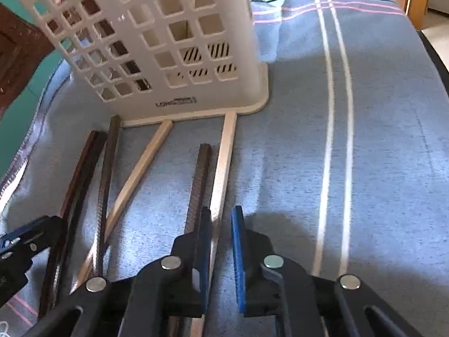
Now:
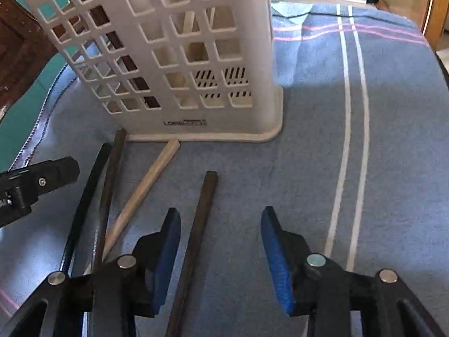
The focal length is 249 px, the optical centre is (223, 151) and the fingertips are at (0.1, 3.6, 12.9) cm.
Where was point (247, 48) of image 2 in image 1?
[229, 25]
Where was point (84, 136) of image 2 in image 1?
[80, 128]
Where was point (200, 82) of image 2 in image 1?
[187, 59]
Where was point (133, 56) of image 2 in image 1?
[124, 41]
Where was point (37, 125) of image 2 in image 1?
[33, 126]
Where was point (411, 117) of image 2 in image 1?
[393, 80]
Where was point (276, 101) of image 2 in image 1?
[260, 74]
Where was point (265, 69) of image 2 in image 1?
[248, 44]
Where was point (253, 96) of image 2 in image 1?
[238, 70]
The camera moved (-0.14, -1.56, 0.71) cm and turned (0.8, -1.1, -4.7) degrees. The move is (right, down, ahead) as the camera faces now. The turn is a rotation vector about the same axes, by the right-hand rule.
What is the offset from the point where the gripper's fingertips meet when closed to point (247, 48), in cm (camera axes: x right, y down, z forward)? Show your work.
In image 1: (229, 25)
Lens distortion: too large to triangulate
Estimated depth ≈ 11.1 cm
Right of the camera ≈ 1.2 cm
Down from the camera ≈ -4.9 cm
From the fingertips = (right, down, depth) - fingertips = (1.2, -4.9, 11.1) - (0.1, 3.6, 12.9) = (1.1, -8.5, -1.8) cm
Between the fingers? no
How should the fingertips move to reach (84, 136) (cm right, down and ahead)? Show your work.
In image 1: (80, 128)
Lens distortion: too large to triangulate
Estimated depth ≈ 20.6 cm
Right of the camera ≈ -12.9 cm
Down from the camera ≈ -1.4 cm
From the fingertips = (right, down, depth) - fingertips = (-12.9, -1.4, 20.6) - (0.1, 3.6, 12.9) = (-13.0, -5.0, 7.7) cm
Between the fingers? no
